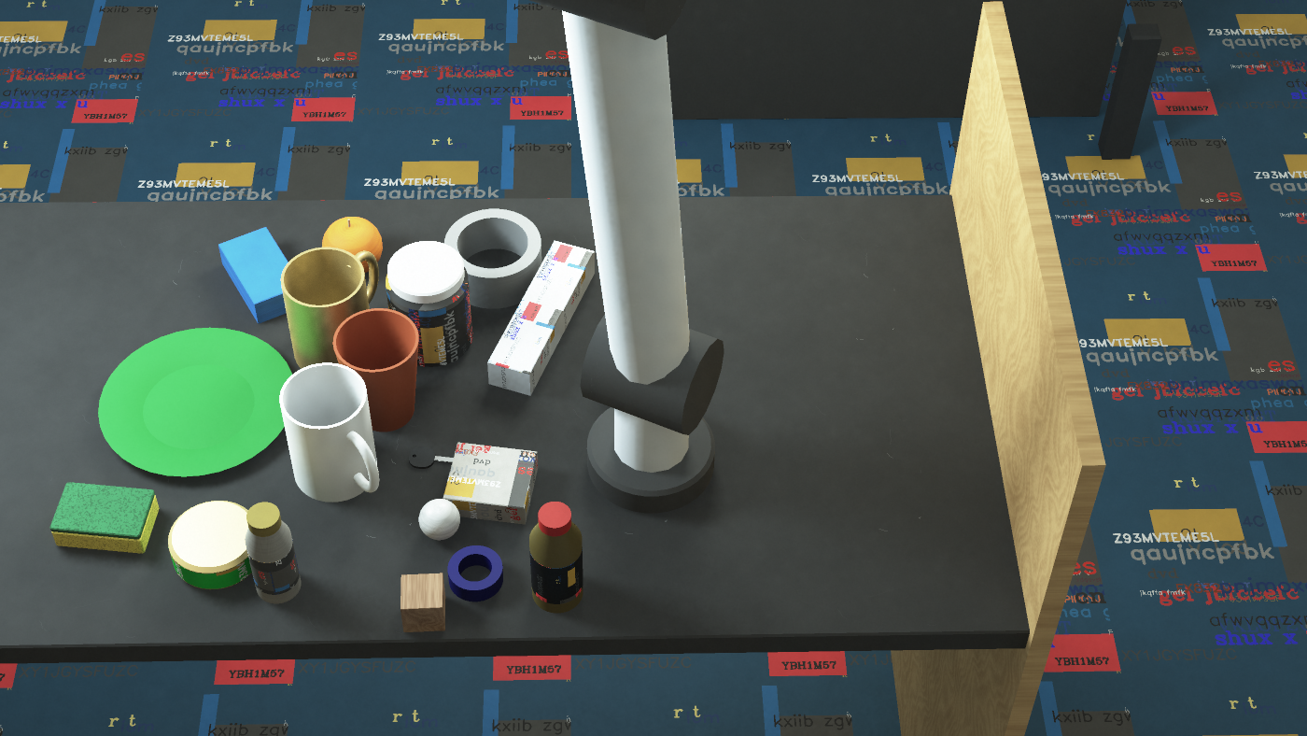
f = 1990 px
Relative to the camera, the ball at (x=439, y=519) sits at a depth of 1.9 metres.
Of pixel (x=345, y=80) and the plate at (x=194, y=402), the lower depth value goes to the plate at (x=194, y=402).
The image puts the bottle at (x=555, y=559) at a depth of 1.8 metres.
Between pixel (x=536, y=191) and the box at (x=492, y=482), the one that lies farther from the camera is pixel (x=536, y=191).
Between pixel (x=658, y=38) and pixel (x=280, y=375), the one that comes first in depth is pixel (x=658, y=38).
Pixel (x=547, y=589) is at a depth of 1.8 metres.
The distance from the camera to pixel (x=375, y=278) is 2.1 metres.
